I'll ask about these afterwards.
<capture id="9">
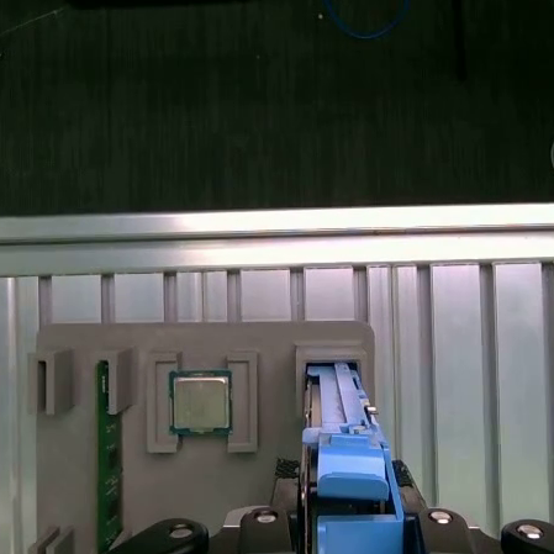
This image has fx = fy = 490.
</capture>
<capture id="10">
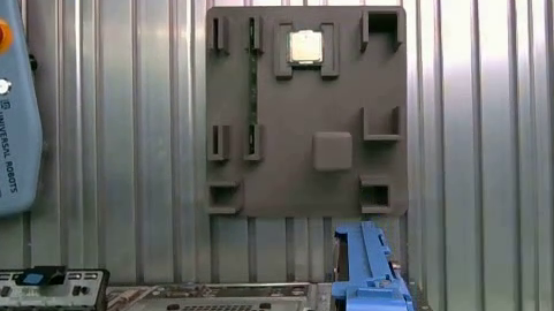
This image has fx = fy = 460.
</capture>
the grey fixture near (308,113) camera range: 465 mm
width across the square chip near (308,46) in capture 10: 33 mm
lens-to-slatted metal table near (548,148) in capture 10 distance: 476 mm
